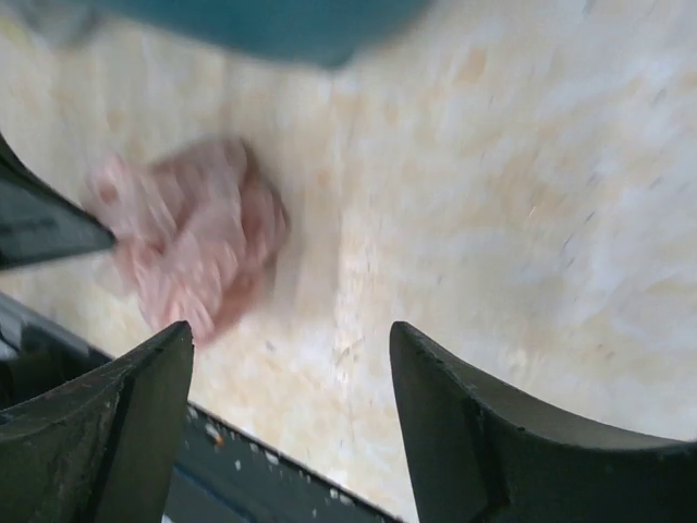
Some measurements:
Question: Is the gripper's aim off the trash bag at [190, 234] by no more than 4 centimeters? Return JSON.
Answer: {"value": false}

Question: How far does the arm still need to advance before the fingertips are even with the trash bin at [277, 22]? [centimeters] Return JSON.
Answer: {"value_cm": 15.6}

Question: side-to-side offset of the trash bin at [277, 22] from fingertips
[centimeters] Return JSON. Positive means left.
Answer: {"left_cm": 0.8}

